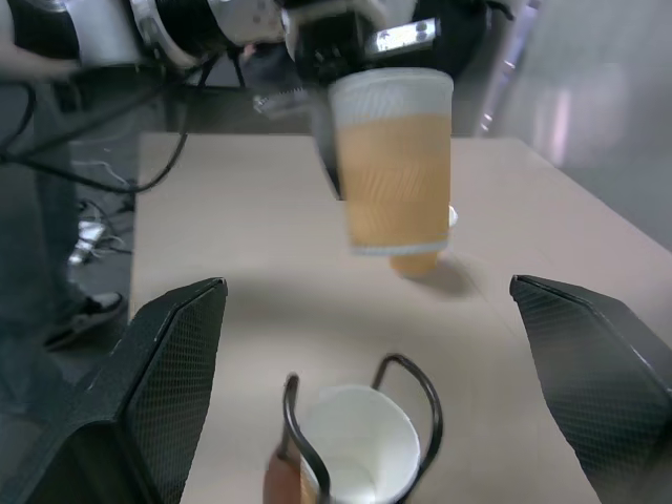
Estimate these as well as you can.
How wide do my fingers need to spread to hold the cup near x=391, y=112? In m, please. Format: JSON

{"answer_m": 0.055}

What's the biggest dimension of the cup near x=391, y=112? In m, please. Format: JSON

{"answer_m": 0.087}

